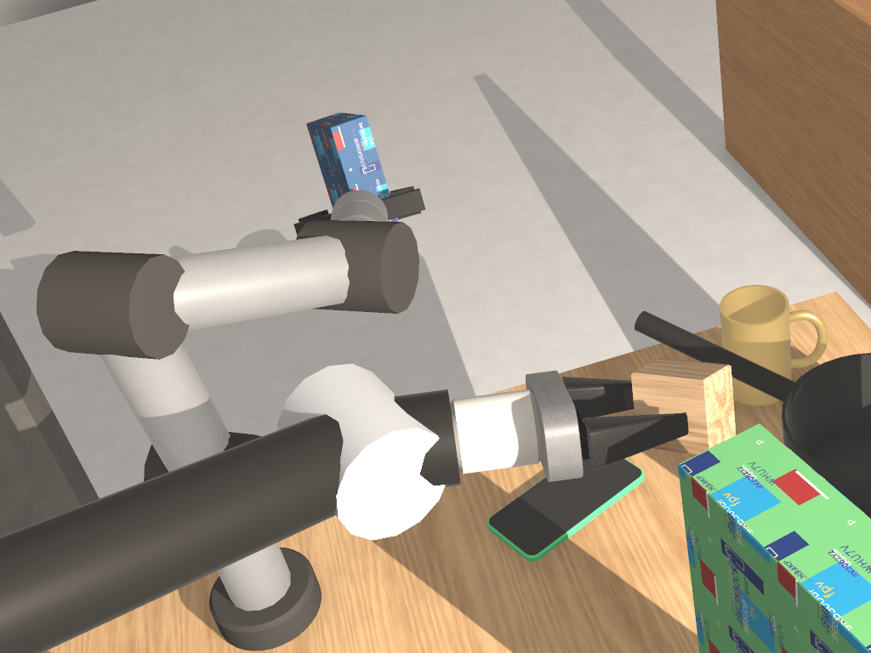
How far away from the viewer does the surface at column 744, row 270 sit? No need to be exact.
2590 millimetres

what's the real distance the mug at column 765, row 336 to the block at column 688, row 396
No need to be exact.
342 millimetres

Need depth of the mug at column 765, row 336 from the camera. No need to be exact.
1163 millimetres

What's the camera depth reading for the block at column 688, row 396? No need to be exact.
855 millimetres

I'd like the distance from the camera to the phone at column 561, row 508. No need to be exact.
1149 millimetres

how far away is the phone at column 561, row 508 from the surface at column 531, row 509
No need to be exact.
30 millimetres

